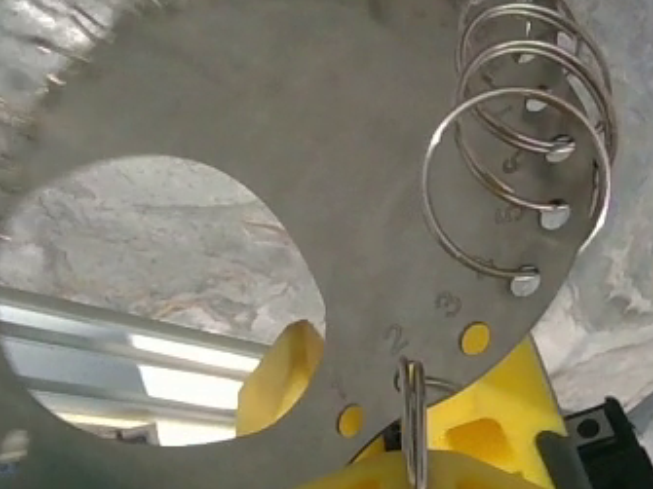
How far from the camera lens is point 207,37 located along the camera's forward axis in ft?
0.80

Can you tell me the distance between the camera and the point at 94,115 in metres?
0.26

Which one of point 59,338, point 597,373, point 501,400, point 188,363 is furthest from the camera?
point 597,373

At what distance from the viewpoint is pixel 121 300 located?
12.97 inches

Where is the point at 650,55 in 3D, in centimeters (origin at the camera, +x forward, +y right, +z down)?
(33.5, 14.9, -8.7)

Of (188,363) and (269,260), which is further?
(188,363)

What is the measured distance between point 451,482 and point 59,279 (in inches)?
10.02

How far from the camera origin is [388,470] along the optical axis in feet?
0.27

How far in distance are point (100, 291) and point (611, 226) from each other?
0.28m

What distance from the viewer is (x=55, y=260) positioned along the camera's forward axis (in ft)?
0.98

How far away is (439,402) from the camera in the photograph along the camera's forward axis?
5.40 inches

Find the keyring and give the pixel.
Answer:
(525,285)

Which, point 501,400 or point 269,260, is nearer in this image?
point 501,400

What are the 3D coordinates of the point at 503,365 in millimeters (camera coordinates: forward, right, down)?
(138, 32, 22)

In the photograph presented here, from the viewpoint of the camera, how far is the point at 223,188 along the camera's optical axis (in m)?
0.30

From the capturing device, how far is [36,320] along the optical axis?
1.046 ft

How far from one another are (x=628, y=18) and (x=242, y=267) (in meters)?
0.20

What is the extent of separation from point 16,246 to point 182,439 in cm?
17.4
